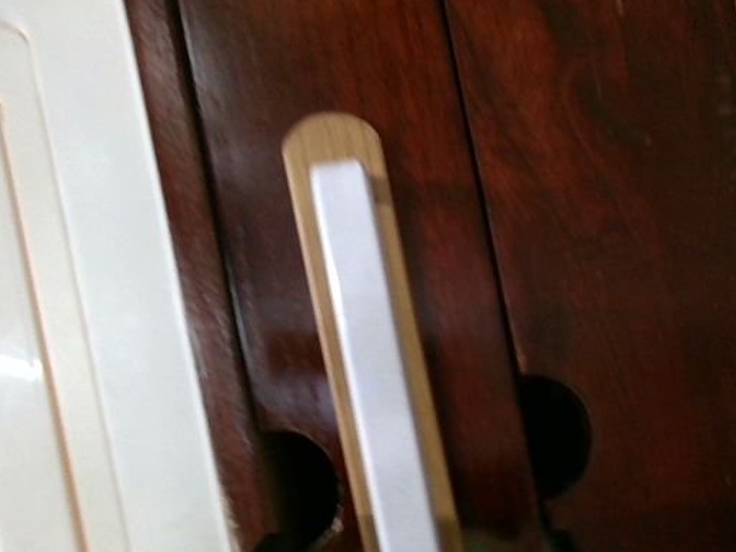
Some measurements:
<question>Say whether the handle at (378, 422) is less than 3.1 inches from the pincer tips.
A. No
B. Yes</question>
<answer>B.</answer>
